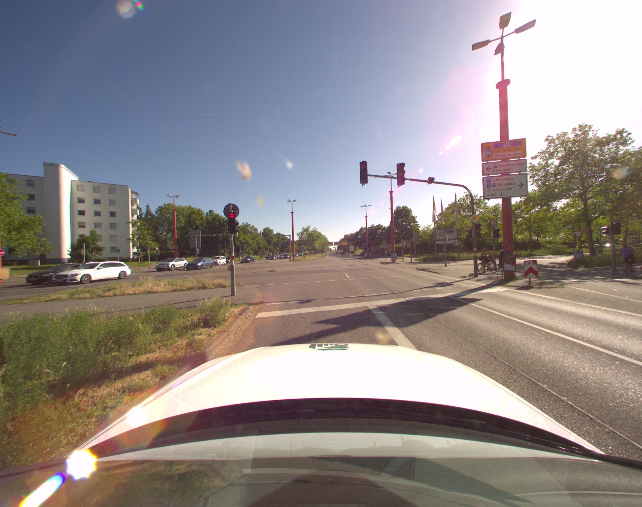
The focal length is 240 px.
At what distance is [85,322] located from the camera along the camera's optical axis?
418 centimetres

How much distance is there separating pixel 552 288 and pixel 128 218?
75.6 metres

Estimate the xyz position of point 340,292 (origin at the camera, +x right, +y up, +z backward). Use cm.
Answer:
(59, -155, -935)

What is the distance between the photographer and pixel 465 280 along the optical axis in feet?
40.8

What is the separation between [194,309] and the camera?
605 cm

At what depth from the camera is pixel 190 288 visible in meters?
11.5

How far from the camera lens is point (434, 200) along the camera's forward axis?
123 ft

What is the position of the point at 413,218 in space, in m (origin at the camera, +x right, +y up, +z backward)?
(25.46, 9.63, -69.27)

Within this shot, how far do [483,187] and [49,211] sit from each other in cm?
7353

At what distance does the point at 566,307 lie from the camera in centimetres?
632

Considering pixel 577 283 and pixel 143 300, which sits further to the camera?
pixel 577 283

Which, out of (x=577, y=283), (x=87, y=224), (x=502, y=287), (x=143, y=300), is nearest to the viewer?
(x=143, y=300)

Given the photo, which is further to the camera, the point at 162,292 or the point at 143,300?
the point at 162,292

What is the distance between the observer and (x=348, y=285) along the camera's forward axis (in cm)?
1151

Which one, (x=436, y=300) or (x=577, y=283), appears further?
(x=577, y=283)

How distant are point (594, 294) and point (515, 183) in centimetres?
633

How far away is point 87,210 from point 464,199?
7852cm

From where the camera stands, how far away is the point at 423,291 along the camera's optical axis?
904cm

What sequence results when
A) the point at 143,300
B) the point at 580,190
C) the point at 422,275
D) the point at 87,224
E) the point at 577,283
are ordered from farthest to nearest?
the point at 87,224 → the point at 580,190 → the point at 422,275 → the point at 577,283 → the point at 143,300

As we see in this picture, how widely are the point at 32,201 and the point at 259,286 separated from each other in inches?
2778

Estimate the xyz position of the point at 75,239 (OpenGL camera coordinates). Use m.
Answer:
(-55.56, 2.78, -53.36)

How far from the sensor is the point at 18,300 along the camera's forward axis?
9.33 meters

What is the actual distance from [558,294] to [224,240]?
2646 inches
